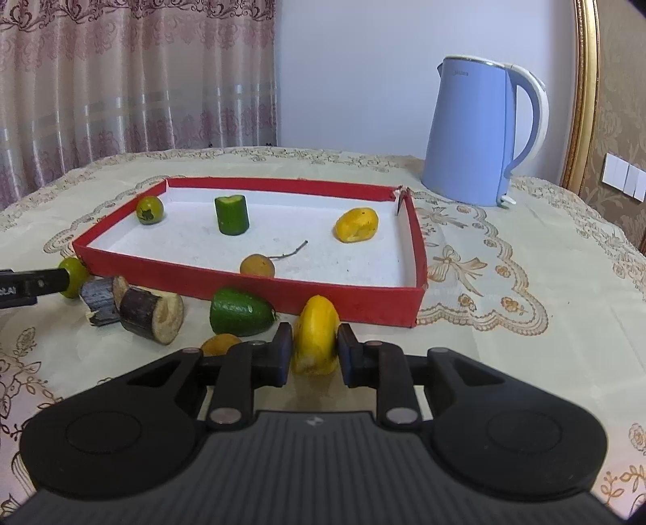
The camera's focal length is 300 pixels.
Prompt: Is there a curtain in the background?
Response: Yes, there is.

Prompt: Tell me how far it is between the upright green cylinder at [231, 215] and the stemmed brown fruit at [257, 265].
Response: 0.095 m

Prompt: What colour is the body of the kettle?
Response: The body of the kettle is blue.

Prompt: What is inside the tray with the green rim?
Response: The tray's rim is red, not green, and it holds a few pieces of fruit and vegetable.

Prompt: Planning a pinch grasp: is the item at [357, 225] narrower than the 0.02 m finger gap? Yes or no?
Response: no

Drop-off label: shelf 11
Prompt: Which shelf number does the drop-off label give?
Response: The drop-off label gives shelf 11.

